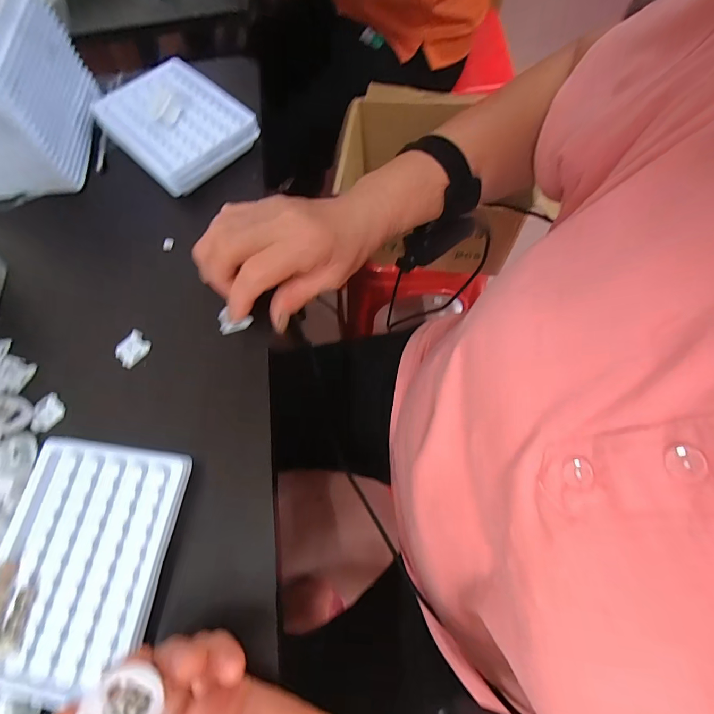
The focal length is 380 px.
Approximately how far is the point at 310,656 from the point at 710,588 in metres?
0.402

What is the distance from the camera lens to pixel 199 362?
54.9cm

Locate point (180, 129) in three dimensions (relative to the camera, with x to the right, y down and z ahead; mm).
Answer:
(-157, -200, 342)

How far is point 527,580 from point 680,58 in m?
0.266

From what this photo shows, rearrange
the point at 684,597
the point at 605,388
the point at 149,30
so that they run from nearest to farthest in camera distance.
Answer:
the point at 684,597 → the point at 605,388 → the point at 149,30

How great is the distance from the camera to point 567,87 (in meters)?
0.296

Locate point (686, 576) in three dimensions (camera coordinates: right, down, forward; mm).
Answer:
(119, 80, 140)

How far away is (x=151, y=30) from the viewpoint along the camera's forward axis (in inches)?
18.40

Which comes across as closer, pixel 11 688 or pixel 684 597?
pixel 684 597

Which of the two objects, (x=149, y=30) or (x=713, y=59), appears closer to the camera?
(x=713, y=59)

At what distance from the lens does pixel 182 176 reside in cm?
33.0

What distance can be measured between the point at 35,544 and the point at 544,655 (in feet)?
0.937

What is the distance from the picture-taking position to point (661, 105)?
199mm

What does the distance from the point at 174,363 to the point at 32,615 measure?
36.5 centimetres

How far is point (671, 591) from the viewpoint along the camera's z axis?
14.2 cm

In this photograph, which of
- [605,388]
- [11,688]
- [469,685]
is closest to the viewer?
[605,388]

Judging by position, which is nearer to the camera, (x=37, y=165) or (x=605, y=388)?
(x=605, y=388)

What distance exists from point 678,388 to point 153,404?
0.562 metres

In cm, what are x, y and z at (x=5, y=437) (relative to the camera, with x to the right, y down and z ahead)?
(-24.1, 5.6, 25.5)

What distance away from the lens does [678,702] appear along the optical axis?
13.6cm

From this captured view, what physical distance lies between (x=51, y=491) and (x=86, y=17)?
0.558m

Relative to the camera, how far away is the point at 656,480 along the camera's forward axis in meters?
0.151

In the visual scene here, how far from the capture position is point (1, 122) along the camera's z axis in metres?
0.299
